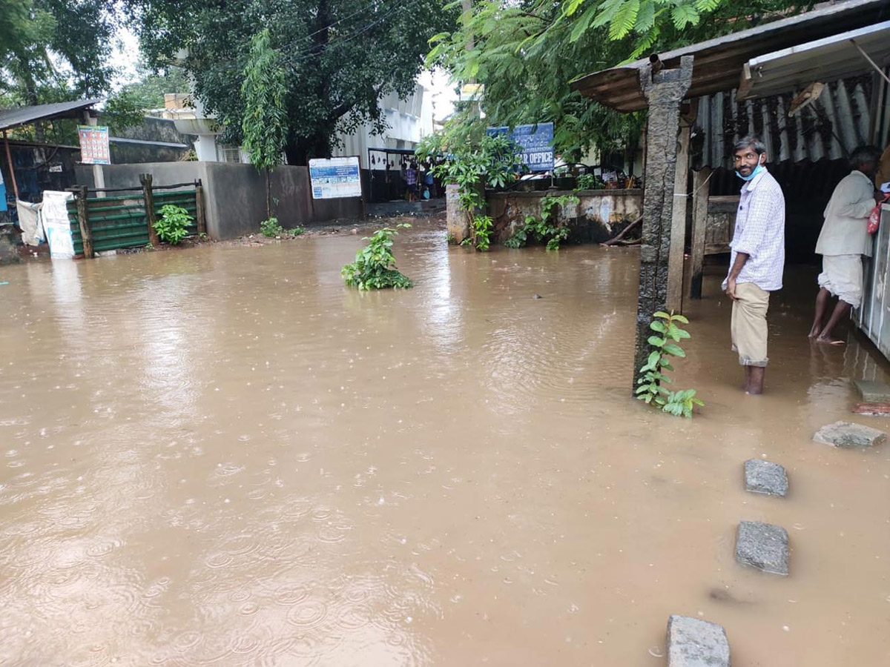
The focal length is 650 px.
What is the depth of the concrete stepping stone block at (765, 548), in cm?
293.4
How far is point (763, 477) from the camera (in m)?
3.53
